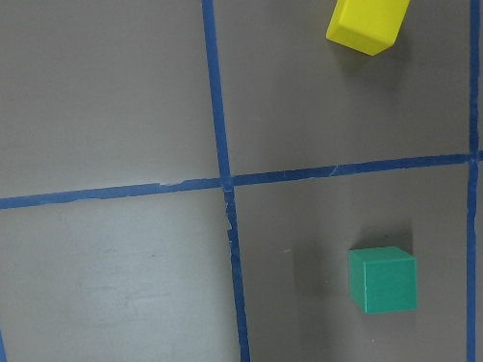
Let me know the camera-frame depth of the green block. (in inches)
15.7 in.
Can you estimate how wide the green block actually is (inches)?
2.4 in.
